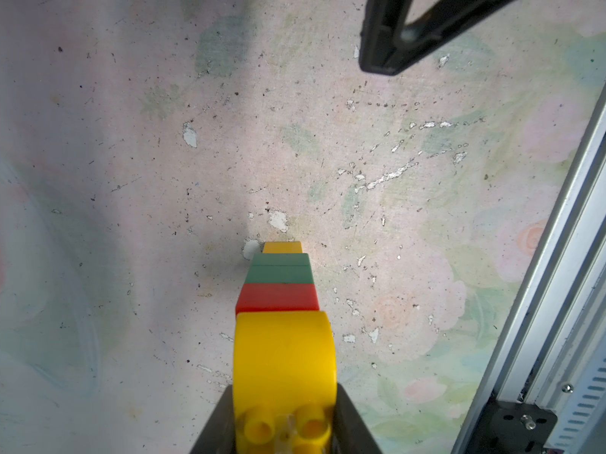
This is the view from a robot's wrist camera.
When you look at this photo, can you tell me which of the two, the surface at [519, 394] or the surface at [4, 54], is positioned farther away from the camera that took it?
The surface at [519, 394] is farther.

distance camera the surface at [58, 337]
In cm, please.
Looks like 23.4cm.

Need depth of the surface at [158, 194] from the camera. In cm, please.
Depth: 20.6cm.

